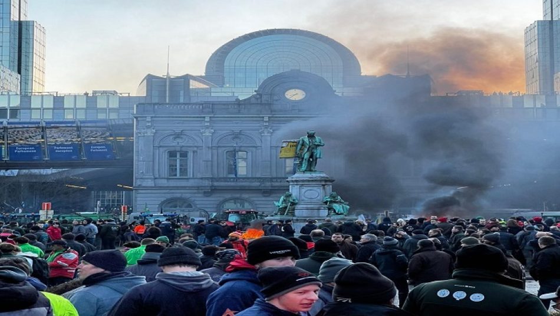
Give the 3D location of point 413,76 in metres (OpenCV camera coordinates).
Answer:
(10.15, -6.16, 62.06)

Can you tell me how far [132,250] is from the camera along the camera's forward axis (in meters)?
13.2

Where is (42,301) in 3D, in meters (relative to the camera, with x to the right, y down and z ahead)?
(-1.74, 1.05, 5.98)

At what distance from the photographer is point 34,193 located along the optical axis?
72938 millimetres

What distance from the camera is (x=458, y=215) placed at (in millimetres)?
53094

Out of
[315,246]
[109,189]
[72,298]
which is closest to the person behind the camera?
[72,298]

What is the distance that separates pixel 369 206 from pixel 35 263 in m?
48.3

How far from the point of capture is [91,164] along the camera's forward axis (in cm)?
6775

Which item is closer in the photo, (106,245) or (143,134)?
(106,245)

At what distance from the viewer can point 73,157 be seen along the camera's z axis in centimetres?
6494

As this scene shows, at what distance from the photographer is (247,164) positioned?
64.4 m

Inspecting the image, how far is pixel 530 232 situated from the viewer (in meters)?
20.2

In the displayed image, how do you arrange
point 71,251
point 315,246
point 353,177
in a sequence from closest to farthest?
point 315,246 → point 71,251 → point 353,177

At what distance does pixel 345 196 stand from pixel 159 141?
15.2m

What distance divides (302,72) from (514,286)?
5817 cm

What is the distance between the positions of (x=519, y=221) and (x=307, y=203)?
1155 cm

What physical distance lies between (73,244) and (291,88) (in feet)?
159

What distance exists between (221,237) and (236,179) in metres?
36.3

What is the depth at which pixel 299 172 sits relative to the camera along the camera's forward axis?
37.8 m

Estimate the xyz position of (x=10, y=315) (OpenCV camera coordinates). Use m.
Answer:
(-1.87, 1.09, 5.65)

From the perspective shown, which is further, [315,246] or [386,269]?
[386,269]

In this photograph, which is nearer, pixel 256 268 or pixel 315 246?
pixel 256 268

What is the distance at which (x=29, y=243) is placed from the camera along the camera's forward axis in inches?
627
